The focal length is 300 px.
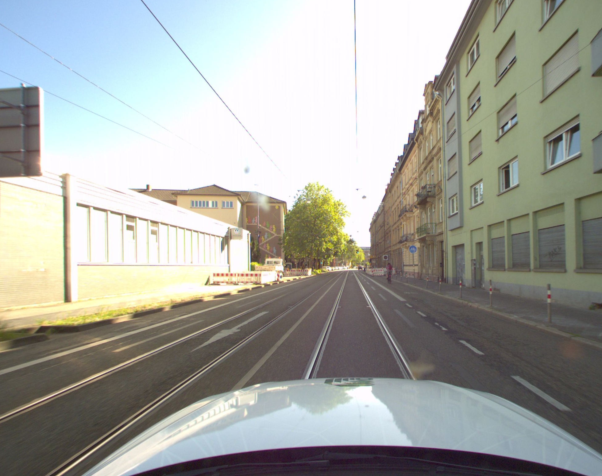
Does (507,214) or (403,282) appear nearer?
(507,214)

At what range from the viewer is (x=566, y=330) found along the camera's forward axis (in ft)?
18.7

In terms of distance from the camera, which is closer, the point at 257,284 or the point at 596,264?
the point at 596,264

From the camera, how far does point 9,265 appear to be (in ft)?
41.5

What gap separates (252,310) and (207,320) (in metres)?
2.05

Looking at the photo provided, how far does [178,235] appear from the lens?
2349cm

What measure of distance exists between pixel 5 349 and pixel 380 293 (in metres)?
14.0

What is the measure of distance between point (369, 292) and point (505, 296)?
6.90 meters

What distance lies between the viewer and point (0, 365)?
563 cm

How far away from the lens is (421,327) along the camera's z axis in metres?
6.90

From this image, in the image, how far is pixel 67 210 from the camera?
15.1 meters

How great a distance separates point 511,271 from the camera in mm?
12442

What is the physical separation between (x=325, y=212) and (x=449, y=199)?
3339cm

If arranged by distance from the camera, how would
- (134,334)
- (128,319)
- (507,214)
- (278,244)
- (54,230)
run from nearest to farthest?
(134,334) → (128,319) → (507,214) → (54,230) → (278,244)

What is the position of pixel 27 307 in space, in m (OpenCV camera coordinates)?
(-10.37, 2.73, 13.07)

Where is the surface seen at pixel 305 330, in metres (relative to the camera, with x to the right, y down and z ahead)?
(0.15, 2.19, 7.01)

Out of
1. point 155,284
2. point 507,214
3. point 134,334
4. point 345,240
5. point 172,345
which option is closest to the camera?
point 172,345

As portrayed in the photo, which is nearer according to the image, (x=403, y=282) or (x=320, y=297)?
(x=320, y=297)

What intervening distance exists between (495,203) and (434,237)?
416 inches

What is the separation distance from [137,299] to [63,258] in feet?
10.8

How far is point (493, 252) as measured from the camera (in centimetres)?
1467

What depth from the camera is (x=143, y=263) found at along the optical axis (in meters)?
19.5

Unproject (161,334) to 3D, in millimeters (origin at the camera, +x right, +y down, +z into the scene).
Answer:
(-3178, 2251, 7343)
